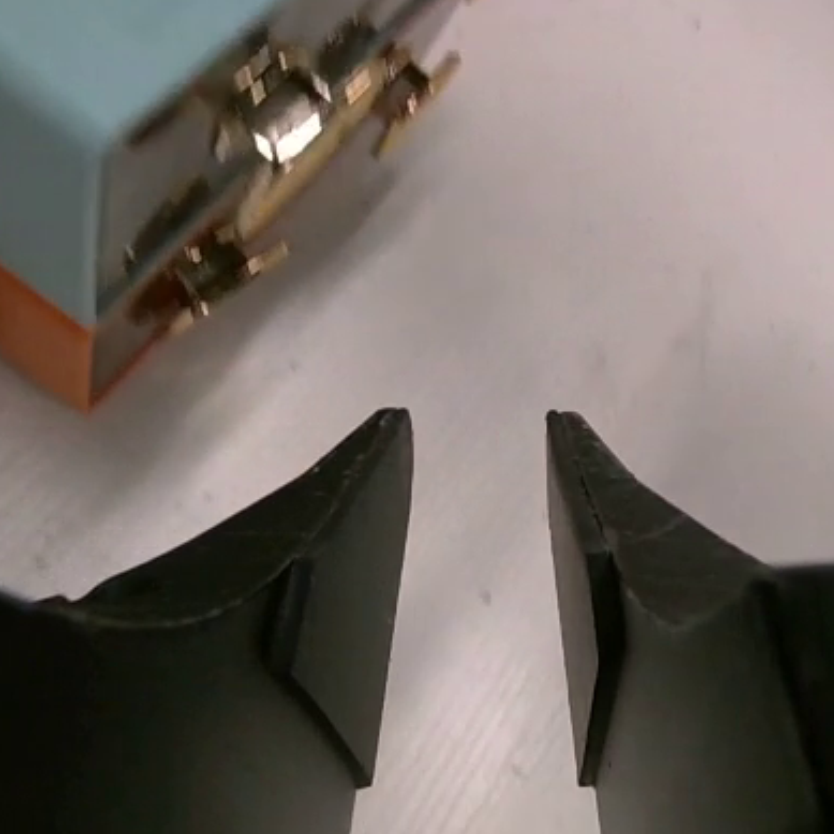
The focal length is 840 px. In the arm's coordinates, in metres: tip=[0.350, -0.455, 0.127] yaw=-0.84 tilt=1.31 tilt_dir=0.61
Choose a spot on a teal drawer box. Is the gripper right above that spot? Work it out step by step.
Teal drawer box: at (97, 24)
Where the gripper would land: (326, 525)
Error right in the image ~ -0.067 m
Error up in the image ~ 0.032 m
Image right, in the arm's axes = (cos(yaw), sin(yaw)) = (cos(-0.84), sin(-0.84)) = (0.667, -0.745)
Image up, in the arm's axes = (-sin(yaw), cos(yaw)) = (0.745, 0.667)
Move = error right * image right + error up * image up = -0.067 * (0.667, -0.745) + 0.032 * (0.745, 0.667) = (-0.021, 0.071) m
Goal = tip + move = (0.350, -0.455) + (-0.021, 0.071) = (0.329, -0.384) m
Length of the move = sqrt((-0.021)**2 + 0.071**2) = 0.074 m
Lined up (within 0.02 m)? 0.074 >= 0.02, so no
